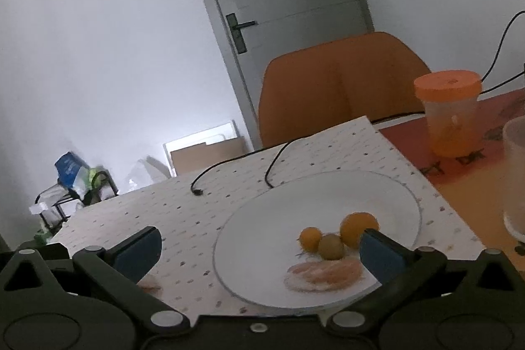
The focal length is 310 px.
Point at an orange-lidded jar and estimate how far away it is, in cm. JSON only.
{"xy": [449, 114], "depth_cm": 34.5}
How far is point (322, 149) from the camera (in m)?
0.522
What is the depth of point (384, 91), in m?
0.731
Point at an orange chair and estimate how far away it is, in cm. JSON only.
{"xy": [337, 81], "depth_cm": 76.7}
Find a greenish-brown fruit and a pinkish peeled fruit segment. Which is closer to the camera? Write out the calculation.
Greenish-brown fruit: at (331, 247), depth ≈ 27.1 cm
Pinkish peeled fruit segment: at (323, 274), depth ≈ 24.1 cm
Depths: 24.1 < 27.1
Closer to the camera: pinkish peeled fruit segment
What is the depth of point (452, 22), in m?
0.838
